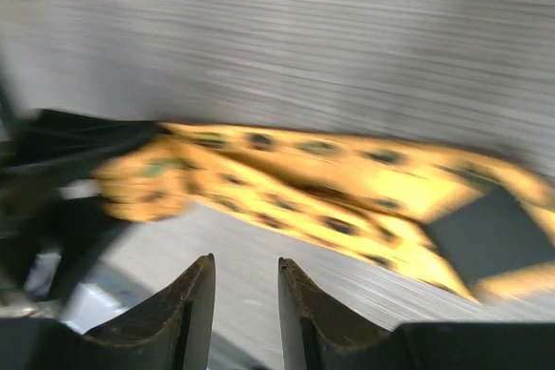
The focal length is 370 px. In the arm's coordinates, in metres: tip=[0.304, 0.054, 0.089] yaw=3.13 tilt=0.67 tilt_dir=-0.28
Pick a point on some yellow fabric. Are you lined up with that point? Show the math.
Yellow fabric: pixel (350, 195)
Spot straight below the gripper: (332, 182)
Gap right in the picture ≈ 0.011 m
Gap up in the picture ≈ -0.003 m
Picture right, in the arm's axes = (cos(yaw), sin(yaw)) = (cos(3.13), sin(3.13)) = (-1.000, 0.012)
Picture up, in the arm's axes = (-sin(yaw), cos(yaw)) = (-0.012, -1.000)
Move = gap right · picture right + gap up · picture up = 0.011 · (-1.000, 0.012) + (-0.003) · (-0.012, -1.000) = (-0.011, 0.003) m
Target = tip + move = (0.304, 0.054) + (-0.011, 0.003) = (0.293, 0.057) m
Distance to move = √((-0.011)² + 0.003²) = 0.011 m
Lined up (within 0.02 m)? 0.011 < 0.02, so yes
